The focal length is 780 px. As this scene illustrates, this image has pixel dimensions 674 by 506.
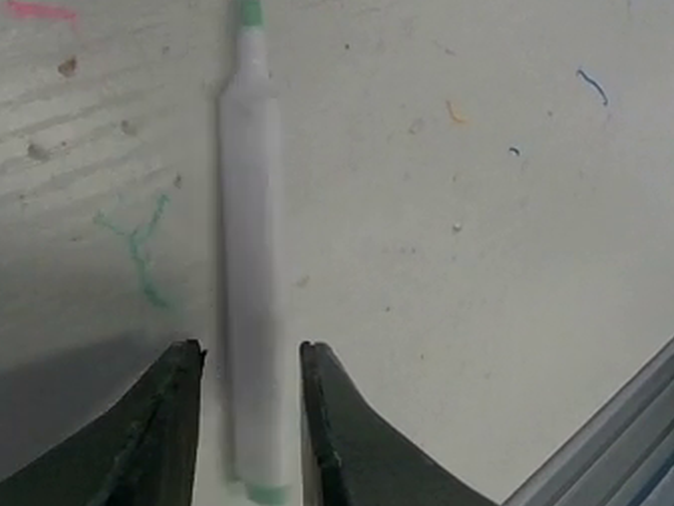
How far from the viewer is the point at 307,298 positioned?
186 mm

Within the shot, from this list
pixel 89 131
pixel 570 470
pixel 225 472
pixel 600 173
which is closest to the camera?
pixel 89 131

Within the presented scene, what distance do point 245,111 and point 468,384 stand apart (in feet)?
0.411

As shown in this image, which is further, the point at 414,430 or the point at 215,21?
the point at 414,430

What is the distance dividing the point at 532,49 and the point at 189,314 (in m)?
0.129

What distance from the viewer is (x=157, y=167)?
0.148 metres

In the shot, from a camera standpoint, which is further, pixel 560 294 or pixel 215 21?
pixel 560 294

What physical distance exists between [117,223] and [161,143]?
0.057 feet

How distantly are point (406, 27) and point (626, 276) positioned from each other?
16.4 cm

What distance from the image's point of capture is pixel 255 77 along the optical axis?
15.9cm

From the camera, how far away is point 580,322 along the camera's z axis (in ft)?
0.942

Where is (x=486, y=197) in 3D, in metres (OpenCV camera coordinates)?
(0.043, -0.016, 0.227)

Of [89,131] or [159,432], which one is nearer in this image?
[159,432]

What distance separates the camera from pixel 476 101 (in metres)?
0.213

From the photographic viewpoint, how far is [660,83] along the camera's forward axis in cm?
28.7

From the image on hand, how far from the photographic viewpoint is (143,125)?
0.144 m

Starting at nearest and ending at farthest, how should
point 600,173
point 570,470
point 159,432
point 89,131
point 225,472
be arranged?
point 159,432 < point 89,131 < point 225,472 < point 600,173 < point 570,470

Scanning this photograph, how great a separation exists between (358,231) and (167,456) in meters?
0.097

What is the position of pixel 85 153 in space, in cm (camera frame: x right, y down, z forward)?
(-4.5, -1.8, 13.7)

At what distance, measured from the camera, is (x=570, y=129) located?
25.1 centimetres

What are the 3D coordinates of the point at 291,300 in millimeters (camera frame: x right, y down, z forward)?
(-11, 11, 183)

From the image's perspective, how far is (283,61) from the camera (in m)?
0.164

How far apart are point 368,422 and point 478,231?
13.3cm
